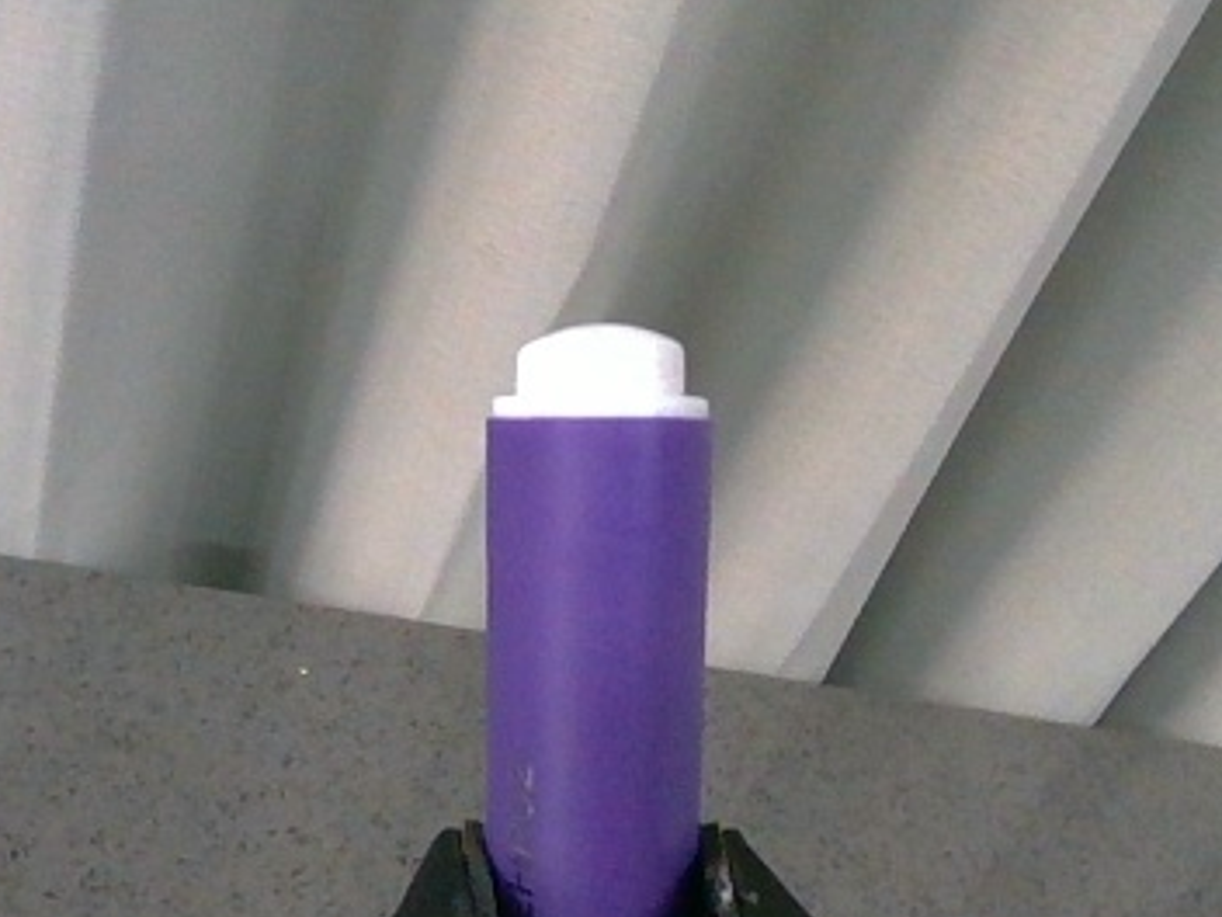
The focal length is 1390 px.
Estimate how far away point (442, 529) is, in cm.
44.4
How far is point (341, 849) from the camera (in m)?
0.369
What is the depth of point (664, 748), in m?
0.088
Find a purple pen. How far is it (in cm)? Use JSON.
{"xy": [602, 449], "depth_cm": 8.6}
